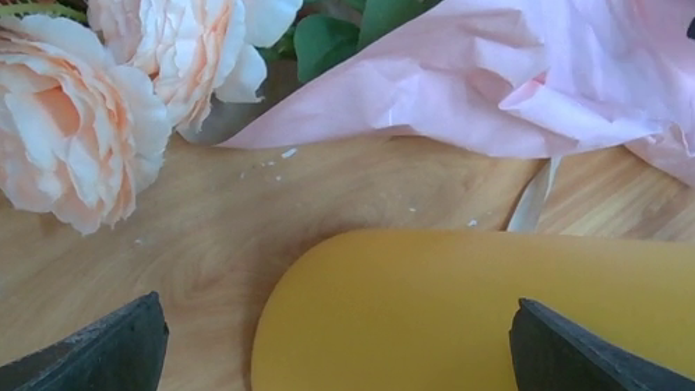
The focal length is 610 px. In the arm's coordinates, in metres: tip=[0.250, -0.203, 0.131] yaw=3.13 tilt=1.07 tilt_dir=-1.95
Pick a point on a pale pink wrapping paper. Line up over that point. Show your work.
Pale pink wrapping paper: at (498, 77)
Spot straight below the gripper: (176, 296)
Error right in the picture ≈ 0.105 m
Error up in the picture ≈ 0.091 m
Picture right, in the arm's axes = (cos(yaw), sin(yaw)) = (cos(3.13), sin(3.13)) = (-1.000, 0.012)
Picture up, in the arm's axes = (-sin(yaw), cos(yaw)) = (-0.012, -1.000)
Move = error right · picture right + error up · picture up = 0.105 · (-1.000, 0.012) + 0.091 · (-0.012, -1.000) = (-0.106, -0.090) m
New position = tip + move = (0.250, -0.203) + (-0.106, -0.090) = (0.144, -0.293) m
Length of the move = √((-0.106)² + (-0.090)²) = 0.139 m
Lined up to begin with (within 0.02 m)? 0.139 ≥ 0.02, so no
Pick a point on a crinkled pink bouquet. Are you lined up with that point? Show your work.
Crinkled pink bouquet: at (95, 14)
Spot straight below the gripper: (176, 296)
Error right in the picture ≈ -0.047 m
Error up in the picture ≈ 0.089 m
Picture right, in the arm's axes = (cos(yaw), sin(yaw)) = (cos(3.13), sin(3.13)) = (-1.000, 0.012)
Picture up, in the arm's axes = (-sin(yaw), cos(yaw)) = (-0.012, -1.000)
Move = error right · picture right + error up · picture up = -0.047 · (-1.000, 0.012) + 0.089 · (-0.012, -1.000) = (0.046, -0.090) m
New position = tip + move = (0.250, -0.203) + (0.046, -0.090) = (0.296, -0.293) m
Length of the move = √(0.046² + (-0.090)²) = 0.101 m
Lined up (within 0.02 m)? 0.101 ≥ 0.02, so no
